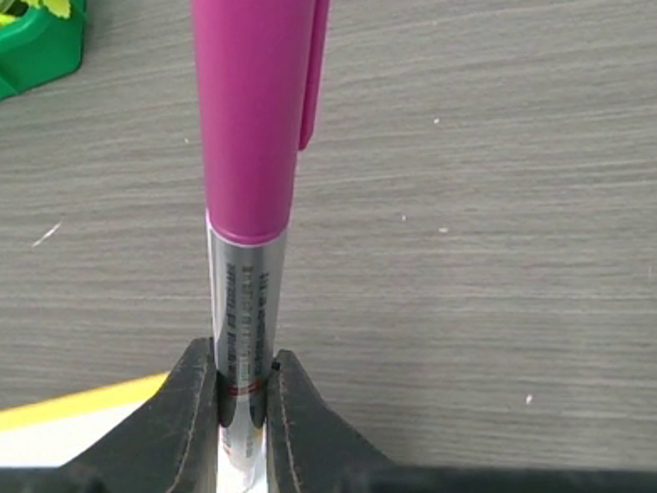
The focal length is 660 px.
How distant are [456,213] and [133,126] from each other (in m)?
0.22

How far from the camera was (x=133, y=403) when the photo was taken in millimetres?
188

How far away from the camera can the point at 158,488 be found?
6.6 cm

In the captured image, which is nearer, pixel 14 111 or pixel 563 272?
pixel 563 272

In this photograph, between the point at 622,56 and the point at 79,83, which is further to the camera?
the point at 79,83

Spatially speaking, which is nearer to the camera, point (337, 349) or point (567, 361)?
point (567, 361)

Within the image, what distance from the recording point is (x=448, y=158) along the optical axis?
1.151ft

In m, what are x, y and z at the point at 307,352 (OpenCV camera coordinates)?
(-0.011, 0.054, 0.333)

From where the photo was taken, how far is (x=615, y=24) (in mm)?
351

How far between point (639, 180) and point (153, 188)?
0.871 ft

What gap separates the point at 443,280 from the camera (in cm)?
32.7

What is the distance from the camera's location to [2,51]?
42.0 cm

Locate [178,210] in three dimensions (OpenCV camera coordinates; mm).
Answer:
(-91, -22, 392)

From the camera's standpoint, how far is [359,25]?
1.319ft

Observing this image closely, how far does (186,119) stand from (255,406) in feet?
1.05

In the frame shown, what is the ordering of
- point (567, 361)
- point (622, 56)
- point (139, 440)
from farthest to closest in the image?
point (622, 56)
point (567, 361)
point (139, 440)

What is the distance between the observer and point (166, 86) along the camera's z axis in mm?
434

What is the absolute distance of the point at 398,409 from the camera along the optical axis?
31.0cm

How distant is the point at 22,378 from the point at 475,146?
0.965ft

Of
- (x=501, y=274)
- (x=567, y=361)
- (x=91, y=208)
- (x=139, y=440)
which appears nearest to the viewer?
(x=139, y=440)

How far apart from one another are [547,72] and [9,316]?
34.6cm

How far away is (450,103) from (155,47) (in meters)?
0.21

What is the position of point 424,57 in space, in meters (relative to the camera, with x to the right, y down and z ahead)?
(0.053, -0.105, 0.379)
